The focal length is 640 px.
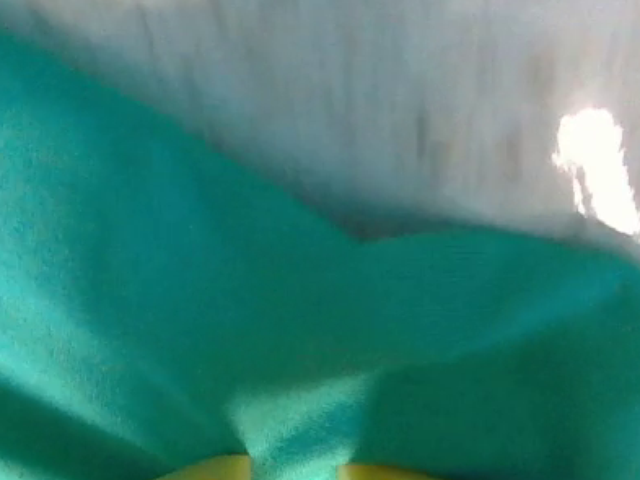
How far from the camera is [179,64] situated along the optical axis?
0.060m

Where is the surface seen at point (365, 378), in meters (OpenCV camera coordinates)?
(0.005, 0.016, 0.073)

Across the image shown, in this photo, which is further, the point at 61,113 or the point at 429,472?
the point at 429,472

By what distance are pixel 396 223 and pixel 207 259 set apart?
21 mm

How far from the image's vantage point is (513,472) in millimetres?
80

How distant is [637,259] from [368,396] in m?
0.034

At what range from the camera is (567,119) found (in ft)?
0.208

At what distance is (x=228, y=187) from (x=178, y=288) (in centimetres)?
1.3

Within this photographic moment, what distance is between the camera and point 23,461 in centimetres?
8.4

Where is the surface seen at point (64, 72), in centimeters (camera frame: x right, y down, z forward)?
(-2.4, -1.6, 5.9)

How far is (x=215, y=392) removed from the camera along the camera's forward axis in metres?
0.076

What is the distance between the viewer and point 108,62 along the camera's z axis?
6.0 cm

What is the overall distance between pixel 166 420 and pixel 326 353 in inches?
0.90

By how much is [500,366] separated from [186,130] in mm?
43

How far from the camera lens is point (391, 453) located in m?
0.080

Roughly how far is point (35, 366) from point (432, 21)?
5.9 cm

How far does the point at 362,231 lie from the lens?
71mm

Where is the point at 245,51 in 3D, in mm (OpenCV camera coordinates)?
(-7, -18, 60)

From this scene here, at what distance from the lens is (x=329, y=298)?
70 millimetres
